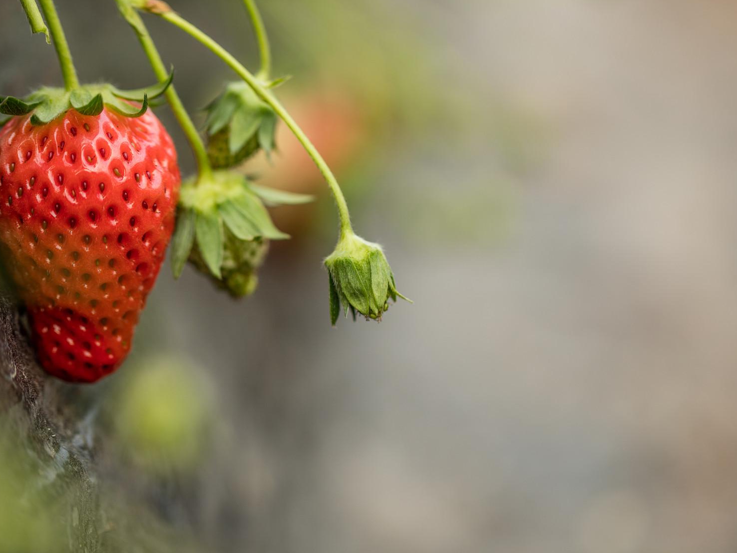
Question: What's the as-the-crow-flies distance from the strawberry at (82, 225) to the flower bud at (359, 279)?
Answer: 0.045 m

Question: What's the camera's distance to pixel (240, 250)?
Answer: 0.188 m

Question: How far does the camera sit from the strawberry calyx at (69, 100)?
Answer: 0.164 m

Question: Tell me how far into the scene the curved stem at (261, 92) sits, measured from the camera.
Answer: 0.169 m

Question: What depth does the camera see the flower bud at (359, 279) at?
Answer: 0.168 m

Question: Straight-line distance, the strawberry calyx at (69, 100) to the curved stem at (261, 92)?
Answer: 0.030 m

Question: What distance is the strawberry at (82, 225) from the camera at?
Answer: 0.166 m

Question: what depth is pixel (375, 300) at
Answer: 0.168 m

